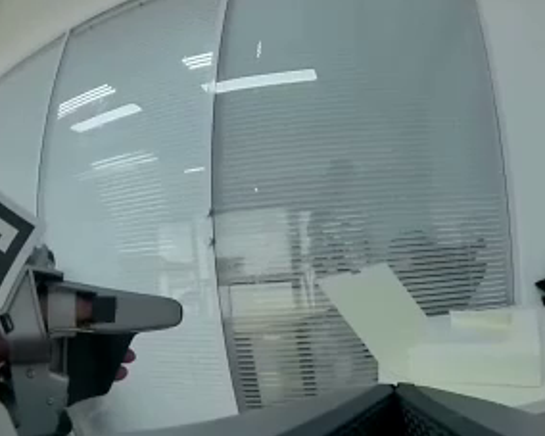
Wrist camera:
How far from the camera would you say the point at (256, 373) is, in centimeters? Roughly 104.1 centimeters from the viewpoint.
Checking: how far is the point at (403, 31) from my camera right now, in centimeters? 97.3 centimeters.
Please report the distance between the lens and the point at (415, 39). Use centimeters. 95.5 centimeters.
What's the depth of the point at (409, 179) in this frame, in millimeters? Depth: 919 millimeters.
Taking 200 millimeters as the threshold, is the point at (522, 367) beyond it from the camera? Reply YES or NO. YES.
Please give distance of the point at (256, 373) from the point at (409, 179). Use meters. It comes to 0.906 meters.
